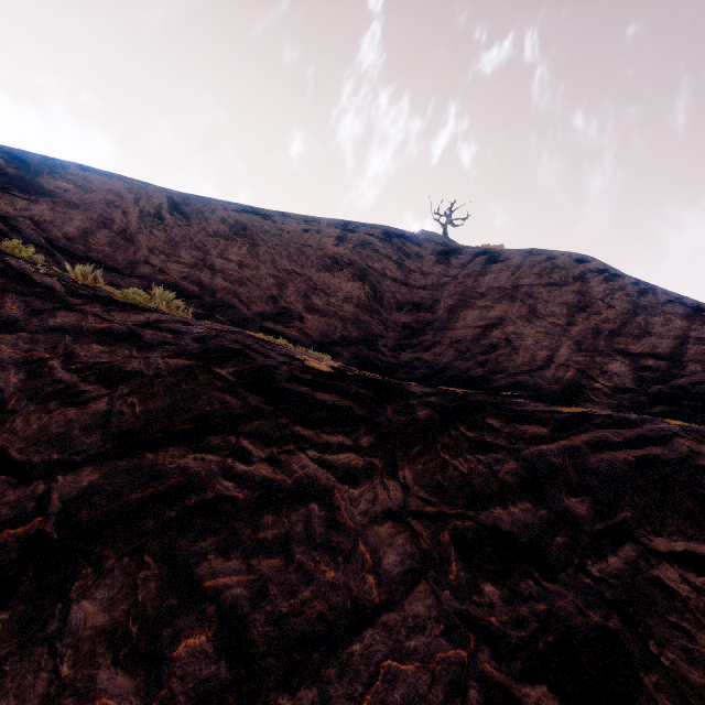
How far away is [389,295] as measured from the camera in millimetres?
9648

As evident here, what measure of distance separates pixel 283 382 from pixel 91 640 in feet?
8.52

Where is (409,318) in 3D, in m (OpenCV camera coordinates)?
(1.48, -0.88, 9.20)

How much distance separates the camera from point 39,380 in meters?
3.27

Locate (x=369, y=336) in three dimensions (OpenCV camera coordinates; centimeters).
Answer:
(40, -38, 833)

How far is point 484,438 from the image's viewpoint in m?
3.67

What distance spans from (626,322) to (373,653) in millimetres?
7886

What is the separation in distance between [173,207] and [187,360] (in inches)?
267

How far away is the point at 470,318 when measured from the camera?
28.1 ft

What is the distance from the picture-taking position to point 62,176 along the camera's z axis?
7.73 metres

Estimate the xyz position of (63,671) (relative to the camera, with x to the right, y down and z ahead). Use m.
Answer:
(-1.36, 1.50, 1.66)

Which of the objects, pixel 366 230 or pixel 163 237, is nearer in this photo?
pixel 163 237

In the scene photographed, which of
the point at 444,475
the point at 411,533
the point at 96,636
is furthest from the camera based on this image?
the point at 444,475

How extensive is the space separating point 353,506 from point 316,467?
48 centimetres

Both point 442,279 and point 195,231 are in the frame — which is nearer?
point 195,231

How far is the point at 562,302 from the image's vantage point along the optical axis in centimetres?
793

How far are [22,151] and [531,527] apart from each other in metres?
11.4

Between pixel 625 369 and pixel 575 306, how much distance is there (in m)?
2.15

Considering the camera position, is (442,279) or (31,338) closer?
(31,338)

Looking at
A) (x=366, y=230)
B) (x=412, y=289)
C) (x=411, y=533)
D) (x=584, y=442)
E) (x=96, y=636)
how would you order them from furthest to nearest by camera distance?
(x=366, y=230) → (x=412, y=289) → (x=584, y=442) → (x=411, y=533) → (x=96, y=636)

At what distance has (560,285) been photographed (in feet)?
27.6

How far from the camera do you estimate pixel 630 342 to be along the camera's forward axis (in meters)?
6.71

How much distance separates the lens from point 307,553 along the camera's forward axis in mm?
2404
